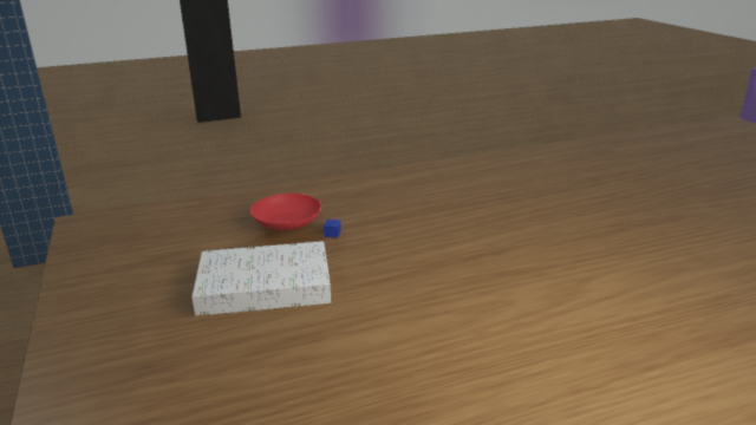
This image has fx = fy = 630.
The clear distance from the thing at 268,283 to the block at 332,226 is 2 inches.
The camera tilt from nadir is 64°.
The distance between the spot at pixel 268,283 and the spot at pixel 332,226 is 7 inches.
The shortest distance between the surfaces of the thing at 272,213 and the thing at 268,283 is 2 inches.
